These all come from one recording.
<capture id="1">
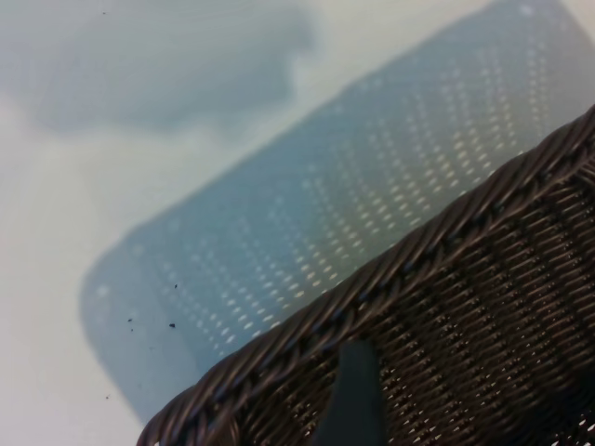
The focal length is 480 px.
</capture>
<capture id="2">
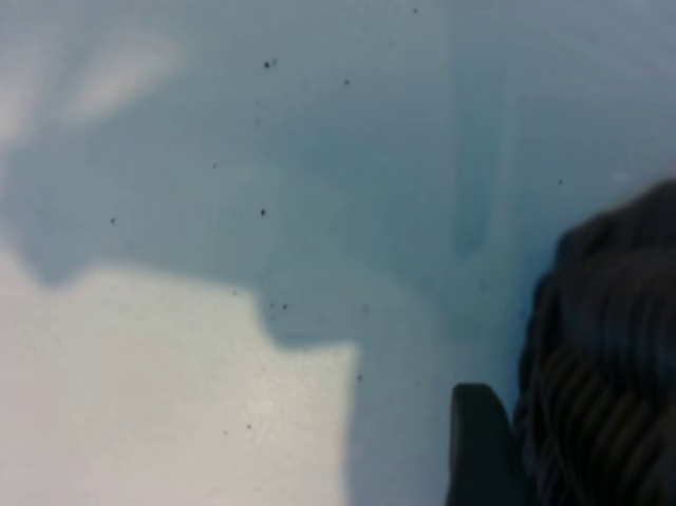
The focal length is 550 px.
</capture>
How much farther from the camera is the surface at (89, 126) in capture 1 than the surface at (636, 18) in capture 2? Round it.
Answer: 5 inches
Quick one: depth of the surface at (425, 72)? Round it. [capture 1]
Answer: around 10 inches
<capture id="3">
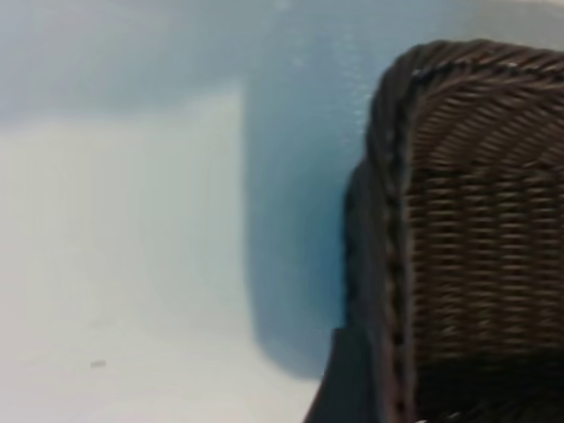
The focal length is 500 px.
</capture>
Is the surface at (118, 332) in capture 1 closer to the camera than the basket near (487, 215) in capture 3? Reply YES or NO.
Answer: YES
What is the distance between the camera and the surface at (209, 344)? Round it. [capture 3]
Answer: around 10 inches
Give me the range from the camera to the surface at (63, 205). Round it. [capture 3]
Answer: around 9 inches
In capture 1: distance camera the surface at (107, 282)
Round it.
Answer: around 9 inches
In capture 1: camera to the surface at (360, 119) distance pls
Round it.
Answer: around 10 inches
